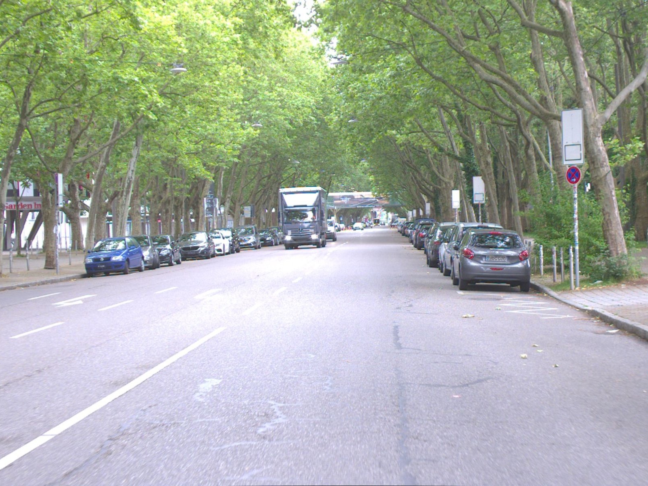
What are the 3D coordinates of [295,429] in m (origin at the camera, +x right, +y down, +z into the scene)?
(-0.21, 1.41, 10.57)

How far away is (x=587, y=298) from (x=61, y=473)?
2105 cm

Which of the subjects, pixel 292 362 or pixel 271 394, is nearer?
pixel 271 394

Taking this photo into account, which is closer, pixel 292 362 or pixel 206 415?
pixel 206 415

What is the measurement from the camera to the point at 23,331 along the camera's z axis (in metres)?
21.9

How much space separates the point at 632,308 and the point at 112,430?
15.1m

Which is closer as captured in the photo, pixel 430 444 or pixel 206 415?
pixel 430 444

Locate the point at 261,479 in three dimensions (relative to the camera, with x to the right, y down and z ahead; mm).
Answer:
(-380, 1425, 8435)

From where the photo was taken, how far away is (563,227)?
3818 cm

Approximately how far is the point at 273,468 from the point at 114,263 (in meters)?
43.3

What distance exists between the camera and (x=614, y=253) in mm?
31413

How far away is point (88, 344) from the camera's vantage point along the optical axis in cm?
1880

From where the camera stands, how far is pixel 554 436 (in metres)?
10.3

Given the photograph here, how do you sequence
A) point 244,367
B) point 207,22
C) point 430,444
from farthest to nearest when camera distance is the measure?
point 207,22, point 244,367, point 430,444

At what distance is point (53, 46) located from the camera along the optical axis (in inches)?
1735

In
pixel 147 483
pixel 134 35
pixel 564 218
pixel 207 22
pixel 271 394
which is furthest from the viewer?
pixel 207 22

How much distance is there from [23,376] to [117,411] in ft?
11.3

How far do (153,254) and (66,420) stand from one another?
4337cm

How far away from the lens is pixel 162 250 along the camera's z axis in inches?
2232

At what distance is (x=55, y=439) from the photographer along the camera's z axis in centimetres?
1032

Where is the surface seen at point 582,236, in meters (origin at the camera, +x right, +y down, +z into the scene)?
(7.18, -0.18, 38.38)

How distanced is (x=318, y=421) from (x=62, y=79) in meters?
39.9

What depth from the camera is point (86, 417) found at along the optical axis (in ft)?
37.8
